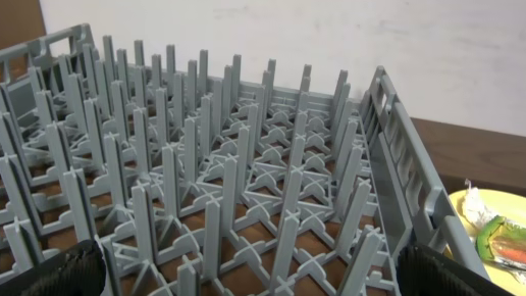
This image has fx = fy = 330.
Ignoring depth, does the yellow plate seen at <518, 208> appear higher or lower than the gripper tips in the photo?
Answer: In the photo, the yellow plate seen at <518, 208> appears higher than the gripper tips.
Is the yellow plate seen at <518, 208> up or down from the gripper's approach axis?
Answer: For pointing at the yellow plate seen at <518, 208>, the required vertical shift in the tool frame is down.
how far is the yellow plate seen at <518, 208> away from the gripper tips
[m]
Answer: About 0.406 m from the yellow plate seen at <518, 208>.
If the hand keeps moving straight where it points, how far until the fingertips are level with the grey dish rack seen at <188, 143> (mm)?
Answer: About 225 mm along the axis.
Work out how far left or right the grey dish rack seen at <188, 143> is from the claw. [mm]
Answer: Looks like 60 mm to the left.
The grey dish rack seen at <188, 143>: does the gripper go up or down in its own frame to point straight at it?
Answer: In the gripper's own frame, pointing straight at the grey dish rack seen at <188, 143> requires the gripper to move down.
